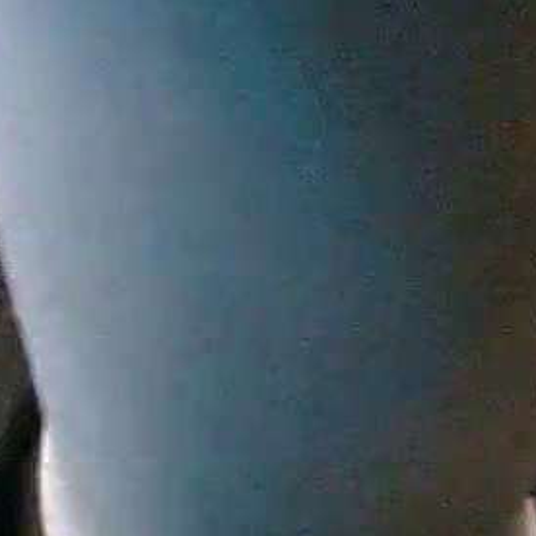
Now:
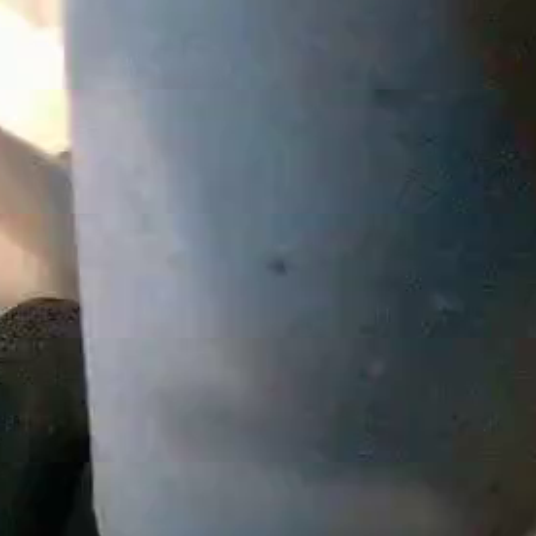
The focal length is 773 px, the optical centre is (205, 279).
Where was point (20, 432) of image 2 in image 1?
on the gripper
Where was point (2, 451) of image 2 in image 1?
on the gripper
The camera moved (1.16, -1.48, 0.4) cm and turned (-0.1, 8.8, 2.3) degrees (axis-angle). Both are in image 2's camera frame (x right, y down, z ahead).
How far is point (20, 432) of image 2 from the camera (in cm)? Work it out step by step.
In image 1: it moves with the camera, so can't triangulate
Depth by eye ~ 7.8 cm
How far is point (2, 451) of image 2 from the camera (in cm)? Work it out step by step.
In image 1: it moves with the camera, so can't triangulate
Depth by eye ~ 7.6 cm
